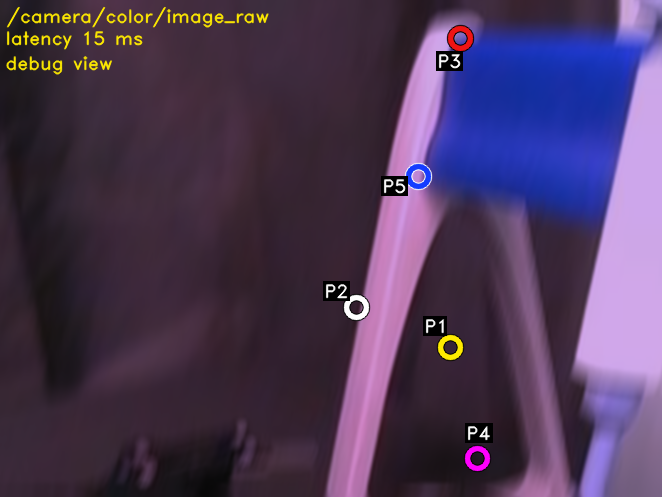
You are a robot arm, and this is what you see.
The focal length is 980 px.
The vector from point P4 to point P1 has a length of 26.9 centimetres.
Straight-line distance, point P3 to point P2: 42.3 centimetres.
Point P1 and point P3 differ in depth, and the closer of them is point P3.
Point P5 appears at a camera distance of 46.1 centimetres.
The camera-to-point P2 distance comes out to 84.8 centimetres.
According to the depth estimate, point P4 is 63.2 centimetres from the camera.
